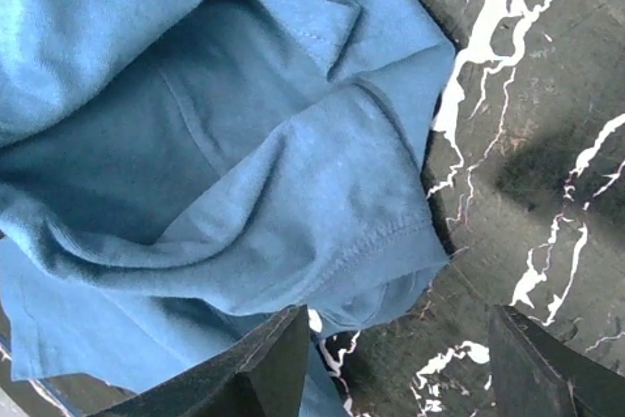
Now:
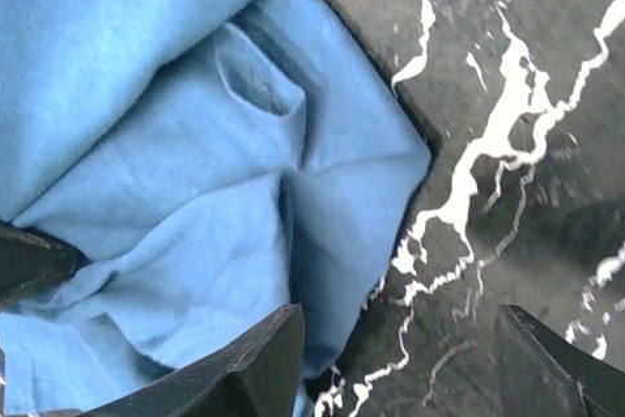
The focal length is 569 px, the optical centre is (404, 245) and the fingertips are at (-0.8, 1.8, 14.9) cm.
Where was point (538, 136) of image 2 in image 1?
[517, 39]
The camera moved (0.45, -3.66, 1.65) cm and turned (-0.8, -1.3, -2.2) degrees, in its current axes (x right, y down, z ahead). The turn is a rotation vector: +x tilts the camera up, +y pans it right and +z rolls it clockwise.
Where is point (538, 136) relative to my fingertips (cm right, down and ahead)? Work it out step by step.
In image 1: (517, 39)
Lens distortion: small
Corrected for the turn = (517, 39) rotated by (0.8, 1.3, 2.2) degrees = (539, 34)
Disparity in y = 34 − 136 = -102 px
Pixels from centre = 34 − 245 = -211 px
Depth = (focal length × move down − pixels from centre × move ahead) ÷ disparity = (569 × (-3.66) − (-211) × 1.65) ÷ (-102) = (-2082.54 − (-348.15)) ÷ (-102) = -1734.39 ÷ (-102) = 17.0 cm
Right of the camera = (x − centre x) × depth ÷ focal length = (538 − 404) × 17.0 ÷ 569 = 4.0 cm
Down from the camera = (y − centre y) × depth ÷ focal length = (136 − 245) × 17.0 ÷ 569 = -3.3 cm
Offset = (right, down, depth) − fingertips = (4.0, -3.3, 17.0) − (-0.8, 1.8, 14.9) = (4.8, -5.1, 2.1) cm
Between the fingers? no
